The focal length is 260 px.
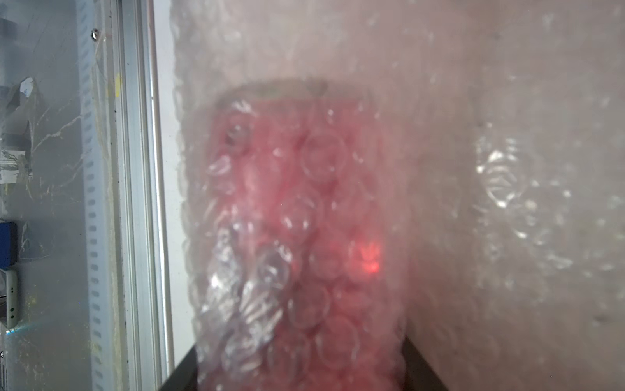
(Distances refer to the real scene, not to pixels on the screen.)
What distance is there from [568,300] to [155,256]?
214 mm

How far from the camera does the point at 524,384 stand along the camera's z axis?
0.081m

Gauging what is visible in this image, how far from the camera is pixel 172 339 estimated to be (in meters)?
0.180

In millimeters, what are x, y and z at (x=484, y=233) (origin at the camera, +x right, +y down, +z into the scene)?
(53, 11, 82)

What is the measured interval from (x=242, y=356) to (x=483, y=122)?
0.091 m

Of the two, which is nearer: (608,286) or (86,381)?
(608,286)

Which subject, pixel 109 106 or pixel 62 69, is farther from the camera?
pixel 62 69

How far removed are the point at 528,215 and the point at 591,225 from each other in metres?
0.013

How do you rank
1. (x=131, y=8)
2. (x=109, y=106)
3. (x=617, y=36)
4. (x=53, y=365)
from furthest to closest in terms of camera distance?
(x=53, y=365)
(x=109, y=106)
(x=131, y=8)
(x=617, y=36)

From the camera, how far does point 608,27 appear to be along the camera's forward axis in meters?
0.066

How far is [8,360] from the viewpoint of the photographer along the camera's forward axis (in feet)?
1.372

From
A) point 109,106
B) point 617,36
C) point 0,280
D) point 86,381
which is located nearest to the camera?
point 617,36

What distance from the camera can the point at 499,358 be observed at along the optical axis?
0.083 meters

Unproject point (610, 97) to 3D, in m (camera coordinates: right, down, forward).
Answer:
(0.076, -0.023, 0.067)

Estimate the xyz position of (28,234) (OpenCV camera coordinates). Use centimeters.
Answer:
(-38.5, 4.9, 35.0)

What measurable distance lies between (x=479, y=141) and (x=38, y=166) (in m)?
0.466

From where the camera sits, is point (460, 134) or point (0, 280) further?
point (0, 280)

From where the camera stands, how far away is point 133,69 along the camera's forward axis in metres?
0.198

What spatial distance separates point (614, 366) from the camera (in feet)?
0.231

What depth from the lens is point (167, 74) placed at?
175mm

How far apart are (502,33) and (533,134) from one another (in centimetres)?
3.0

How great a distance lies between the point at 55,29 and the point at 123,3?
0.510 feet

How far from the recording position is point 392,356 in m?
0.074
